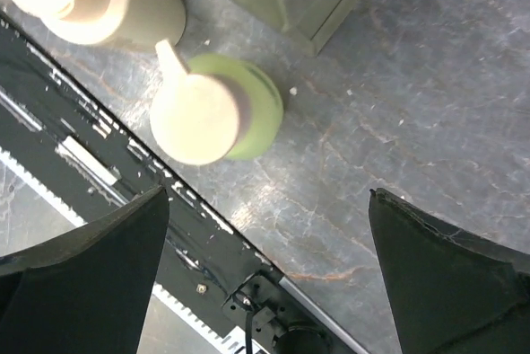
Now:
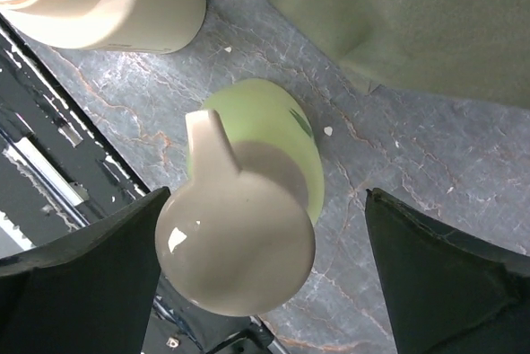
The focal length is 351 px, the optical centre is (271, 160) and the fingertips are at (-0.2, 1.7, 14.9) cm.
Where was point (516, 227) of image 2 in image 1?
[464, 145]
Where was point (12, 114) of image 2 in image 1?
[58, 120]
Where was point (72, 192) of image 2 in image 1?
[108, 174]
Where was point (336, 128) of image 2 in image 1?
[299, 88]
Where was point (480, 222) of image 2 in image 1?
[432, 145]
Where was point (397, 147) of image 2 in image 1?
[350, 95]
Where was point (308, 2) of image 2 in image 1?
out of view
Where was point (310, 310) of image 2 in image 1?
[309, 245]
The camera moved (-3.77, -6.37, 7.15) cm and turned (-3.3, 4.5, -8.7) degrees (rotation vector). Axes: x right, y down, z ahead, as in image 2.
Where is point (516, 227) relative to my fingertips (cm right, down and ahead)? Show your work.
In image 1: (464, 145)
Lens distortion: small
Without the rotation = (464, 145) rotated by (3.3, -4.5, 8.7) degrees = (431, 152)
Parallax in x = 431 - 516 = -85 px
Pixels from centre = 431 - 271 = 160 px
Depth = (focal length * move right - pixels from centre * move ahead) / parallax = (351 * (-3.77) - 160 * 7.15) / (-85) = (-1323.27 - 1144) / (-85) = -2467.27 / (-85) = 29.0 cm
Right of the camera: about 20.6 cm
Down from the camera: about 5.6 cm
Offset = (right, down, depth) - fingertips = (20.6, 5.6, 29.0) - (-0.2, 1.7, 14.9) = (20.8, 3.9, 14.1) cm
Between the fingers? no
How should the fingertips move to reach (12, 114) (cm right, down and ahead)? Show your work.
In image 1: (58, 120)
Lens distortion: small
Without the rotation = (58, 120) rotated by (3.3, -4.5, 8.7) degrees = (27, 61)
Parallax in y = 61 - 114 = -53 px
Pixels from centre = 61 - 160 = -99 px
Depth = (focal length * move down - pixels from centre * move ahead) / parallax = (351 * (-6.37) - (-99) * 7.15) / (-53) = (-2235.87 - (-707.85)) / (-53) = -1528.02 / (-53) = 28.8 cm
Right of the camera: about -21.6 cm
Down from the camera: about -3.8 cm
Offset = (right, down, depth) - fingertips = (-21.6, -3.8, 28.8) - (-0.2, 1.7, 14.9) = (-21.4, -5.5, 13.9) cm
Between the fingers? no
